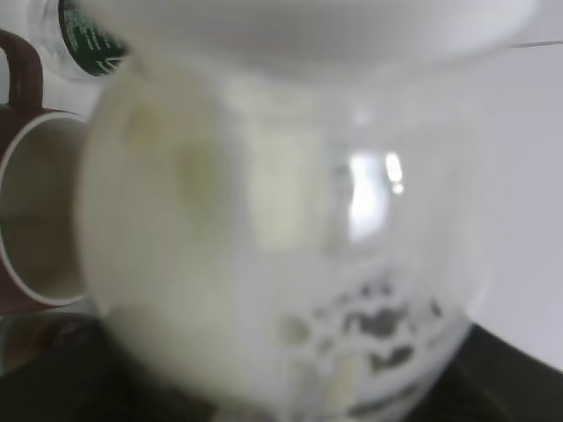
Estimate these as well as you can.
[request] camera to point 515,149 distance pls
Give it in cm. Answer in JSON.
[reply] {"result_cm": 38.1}
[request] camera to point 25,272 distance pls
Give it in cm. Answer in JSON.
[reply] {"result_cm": 15.9}
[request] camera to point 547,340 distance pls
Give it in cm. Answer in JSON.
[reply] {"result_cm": 36.5}
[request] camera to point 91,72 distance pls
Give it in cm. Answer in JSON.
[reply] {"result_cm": 25.0}
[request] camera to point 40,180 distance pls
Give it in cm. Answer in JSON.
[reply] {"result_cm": 19.1}
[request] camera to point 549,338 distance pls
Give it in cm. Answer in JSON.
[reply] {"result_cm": 36.5}
